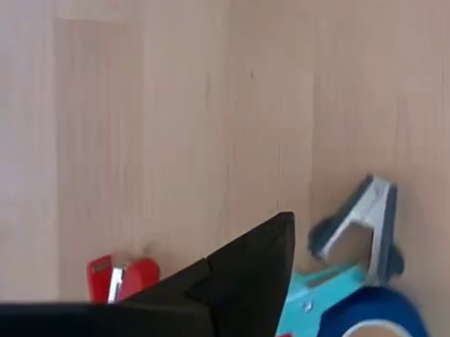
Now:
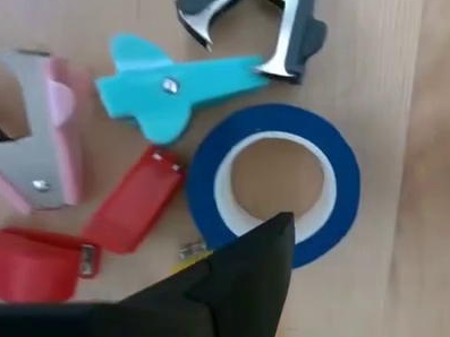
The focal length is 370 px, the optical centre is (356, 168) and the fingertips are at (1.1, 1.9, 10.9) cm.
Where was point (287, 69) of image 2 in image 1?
[379, 283]
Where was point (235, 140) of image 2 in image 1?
[344, 329]
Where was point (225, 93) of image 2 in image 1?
[339, 300]
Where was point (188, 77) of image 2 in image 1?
[318, 297]
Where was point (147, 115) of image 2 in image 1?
[297, 331]
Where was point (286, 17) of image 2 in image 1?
[376, 242]
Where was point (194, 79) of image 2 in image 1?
[321, 297]
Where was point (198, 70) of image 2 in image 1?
[324, 290]
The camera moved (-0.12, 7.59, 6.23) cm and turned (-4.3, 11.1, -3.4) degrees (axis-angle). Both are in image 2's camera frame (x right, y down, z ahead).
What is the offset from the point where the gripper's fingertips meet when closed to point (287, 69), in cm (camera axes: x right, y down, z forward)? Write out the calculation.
Match in image 1: (379, 283)
Lens distortion: small
Without the rotation = (379, 283) rotated by (4.3, -11.1, 3.4) degrees = (301, 253)
Disparity in y = 253 - 69 = 184 px
Pixels from centre = 253 - 168 = 85 px
Depth = (focal length · move down - pixels from centre · move ahead) / disparity = (370 · 7.59 - 85 · 6.23) / 184 = (2808.3 - 529.55) / 184 = 2278.75 / 184 = 12.4 cm
Right of the camera = (x - centre x) · depth / focal length = (287 - 356) · 12.4 / 370 = -2.3 cm
Down from the camera = (y - centre y) · depth / focal length = (69 - 168) · 12.4 / 370 = -3.3 cm
Offset = (right, down, depth) - fingertips = (-2.3, -3.3, 12.4) - (1.1, 1.9, 10.9) = (-3.4, -5.2, 1.5) cm
Between the fingers? no
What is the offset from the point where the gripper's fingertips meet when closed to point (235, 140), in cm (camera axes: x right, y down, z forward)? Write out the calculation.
Match in image 1: (344, 329)
Lens distortion: small
Without the rotation = (344, 329) rotated by (4.3, -11.1, 3.4) degrees = (263, 298)
Disparity in y = 298 - 140 = 158 px
Pixels from centre = 298 - 168 = 130 px
Depth = (focal length · move down - pixels from centre · move ahead) / disparity = (370 · 7.59 - 130 · 6.23) / 158 = (2808.3 - 809.9) / 158 = 1998.4 / 158 = 12.6 cm
Right of the camera = (x - centre x) · depth / focal length = (235 - 356) · 12.6 / 370 = -4.1 cm
Down from the camera = (y - centre y) · depth / focal length = (140 - 168) · 12.6 / 370 = -1.0 cm
Offset = (right, down, depth) - fingertips = (-4.1, -1.0, 12.6) - (1.1, 1.9, 10.9) = (-5.2, -2.9, 1.7) cm
Between the fingers? no
